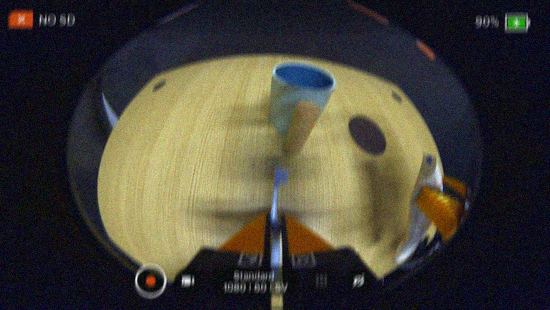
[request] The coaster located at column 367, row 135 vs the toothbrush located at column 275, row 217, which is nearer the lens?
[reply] The toothbrush.
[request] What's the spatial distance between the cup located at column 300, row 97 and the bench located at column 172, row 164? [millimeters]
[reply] 208 mm.
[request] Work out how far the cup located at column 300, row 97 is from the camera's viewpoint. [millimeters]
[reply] 128 mm.
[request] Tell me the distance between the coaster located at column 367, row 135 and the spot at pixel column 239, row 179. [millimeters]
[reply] 231 mm.
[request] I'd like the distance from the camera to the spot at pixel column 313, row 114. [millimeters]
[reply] 113 mm.
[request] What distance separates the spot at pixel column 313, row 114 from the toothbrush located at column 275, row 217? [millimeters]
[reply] 119 mm.
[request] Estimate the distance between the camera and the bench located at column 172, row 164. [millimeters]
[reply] 170 mm.
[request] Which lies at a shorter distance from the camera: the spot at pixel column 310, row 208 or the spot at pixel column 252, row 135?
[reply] The spot at pixel column 310, row 208.
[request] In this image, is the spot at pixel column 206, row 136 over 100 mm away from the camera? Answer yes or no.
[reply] Yes.
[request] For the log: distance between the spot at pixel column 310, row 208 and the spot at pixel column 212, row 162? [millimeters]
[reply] 147 mm.
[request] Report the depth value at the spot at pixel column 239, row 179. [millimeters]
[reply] 168 mm.
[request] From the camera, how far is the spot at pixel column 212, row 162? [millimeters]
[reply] 176 mm.
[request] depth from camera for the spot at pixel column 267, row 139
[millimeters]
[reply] 191 mm.
